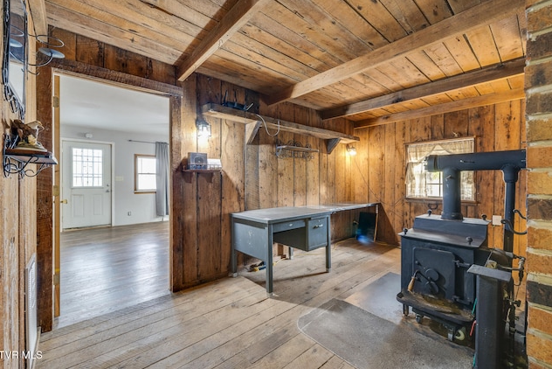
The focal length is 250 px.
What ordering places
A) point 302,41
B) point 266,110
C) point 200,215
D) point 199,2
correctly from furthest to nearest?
1. point 266,110
2. point 200,215
3. point 302,41
4. point 199,2

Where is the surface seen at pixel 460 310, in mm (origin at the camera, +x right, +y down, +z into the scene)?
(1357, 926, 1799)

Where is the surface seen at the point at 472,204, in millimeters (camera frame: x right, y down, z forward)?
(2820, 282, 3525)

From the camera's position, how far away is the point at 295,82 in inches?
117

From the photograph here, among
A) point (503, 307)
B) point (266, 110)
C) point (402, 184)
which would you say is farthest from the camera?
point (402, 184)

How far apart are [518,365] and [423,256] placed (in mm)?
775

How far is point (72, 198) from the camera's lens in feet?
18.7

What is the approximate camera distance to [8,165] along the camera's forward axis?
3.39 ft

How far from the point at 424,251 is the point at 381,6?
187 centimetres

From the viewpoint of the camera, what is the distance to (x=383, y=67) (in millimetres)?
2626

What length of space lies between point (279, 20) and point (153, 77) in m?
1.37

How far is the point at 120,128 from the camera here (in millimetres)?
6071

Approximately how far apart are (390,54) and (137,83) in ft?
7.48

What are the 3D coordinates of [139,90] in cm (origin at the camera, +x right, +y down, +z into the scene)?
(-132, -91, 237)

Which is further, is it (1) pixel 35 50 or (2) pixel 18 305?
(1) pixel 35 50

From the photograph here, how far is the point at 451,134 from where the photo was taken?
12.2ft

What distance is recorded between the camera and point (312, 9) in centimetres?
171

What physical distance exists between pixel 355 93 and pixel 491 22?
1.80 m

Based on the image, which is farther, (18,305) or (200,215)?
(200,215)

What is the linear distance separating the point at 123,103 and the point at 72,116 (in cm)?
173

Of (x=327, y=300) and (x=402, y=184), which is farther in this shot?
(x=402, y=184)

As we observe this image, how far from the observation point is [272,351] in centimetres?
170

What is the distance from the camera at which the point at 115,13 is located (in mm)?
1770
